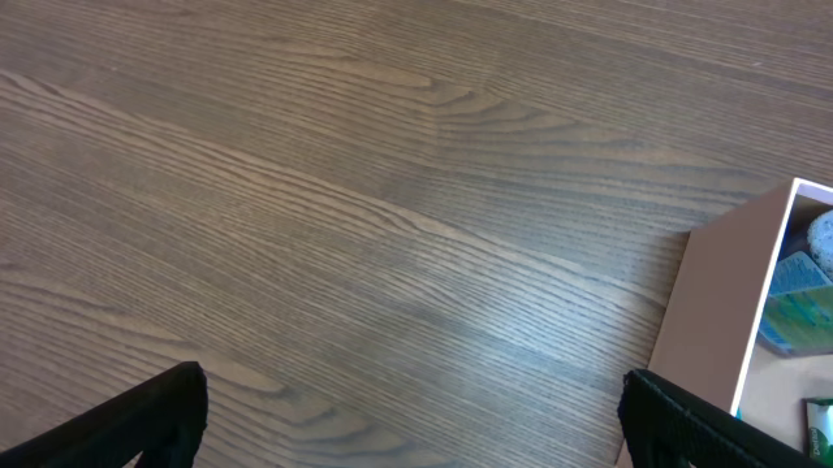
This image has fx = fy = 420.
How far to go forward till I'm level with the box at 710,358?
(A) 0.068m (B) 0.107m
B

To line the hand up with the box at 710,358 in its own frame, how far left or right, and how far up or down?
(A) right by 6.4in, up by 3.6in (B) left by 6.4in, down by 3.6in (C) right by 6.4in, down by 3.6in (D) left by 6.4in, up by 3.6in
C

